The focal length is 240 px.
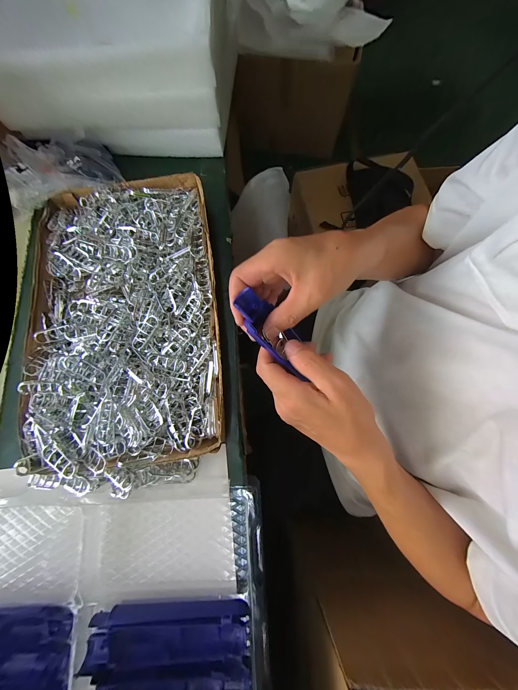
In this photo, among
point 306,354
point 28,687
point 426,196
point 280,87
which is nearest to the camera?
point 306,354

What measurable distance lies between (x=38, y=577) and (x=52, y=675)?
9.5cm

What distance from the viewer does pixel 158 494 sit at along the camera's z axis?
297 mm

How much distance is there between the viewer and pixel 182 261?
0.370 metres

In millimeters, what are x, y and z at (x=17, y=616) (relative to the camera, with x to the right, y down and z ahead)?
(-288, 324, 287)

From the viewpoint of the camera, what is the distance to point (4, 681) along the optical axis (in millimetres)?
267

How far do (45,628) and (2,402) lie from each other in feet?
0.945

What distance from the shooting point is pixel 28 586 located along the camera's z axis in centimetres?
29.1

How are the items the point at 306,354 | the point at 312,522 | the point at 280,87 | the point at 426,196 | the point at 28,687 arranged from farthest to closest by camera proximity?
the point at 280,87
the point at 426,196
the point at 312,522
the point at 28,687
the point at 306,354

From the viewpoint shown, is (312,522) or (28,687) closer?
(28,687)

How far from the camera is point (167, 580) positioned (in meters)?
0.294

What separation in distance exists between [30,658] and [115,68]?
2.459ft

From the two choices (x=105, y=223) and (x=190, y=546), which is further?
(x=105, y=223)

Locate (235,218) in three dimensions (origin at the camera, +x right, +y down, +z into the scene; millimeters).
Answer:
(-79, -429, 815)

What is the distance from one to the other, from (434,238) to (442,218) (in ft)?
0.080

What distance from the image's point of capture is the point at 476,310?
0.233 m

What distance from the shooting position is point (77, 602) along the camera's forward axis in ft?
0.917

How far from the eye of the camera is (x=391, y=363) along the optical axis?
30.3 cm

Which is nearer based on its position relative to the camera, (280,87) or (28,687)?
(28,687)

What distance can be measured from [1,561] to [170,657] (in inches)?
9.43

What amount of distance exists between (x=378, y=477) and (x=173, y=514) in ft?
0.834

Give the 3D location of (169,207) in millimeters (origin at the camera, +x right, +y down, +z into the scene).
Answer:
(-147, -226, 395)

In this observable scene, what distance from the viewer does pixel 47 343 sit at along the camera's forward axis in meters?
0.342
